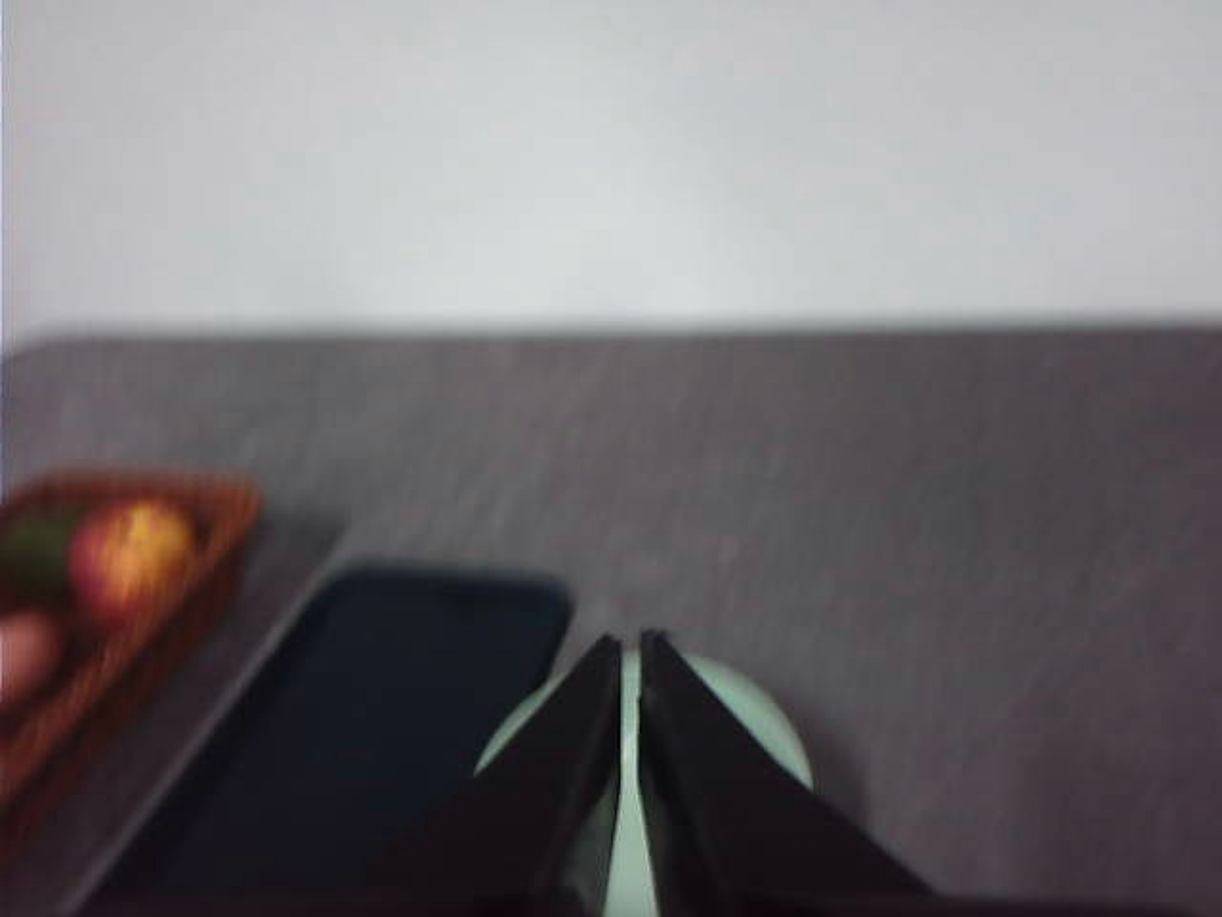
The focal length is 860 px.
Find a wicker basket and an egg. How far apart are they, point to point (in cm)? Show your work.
Wicker basket: at (104, 688), depth ≈ 42.7 cm
Egg: at (31, 639), depth ≈ 47.7 cm
Offset across the image ≈ 7.2 cm
Depth offset = 47.7 - 42.7 = 5.0 cm
Distance = sqrt(offset across the image^2 + depth offset^2) = sqrt(7.2^2 + 5.0^2) = 8.8 cm
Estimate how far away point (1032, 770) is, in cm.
37.8
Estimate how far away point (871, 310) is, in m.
0.685
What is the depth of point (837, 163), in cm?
62.3
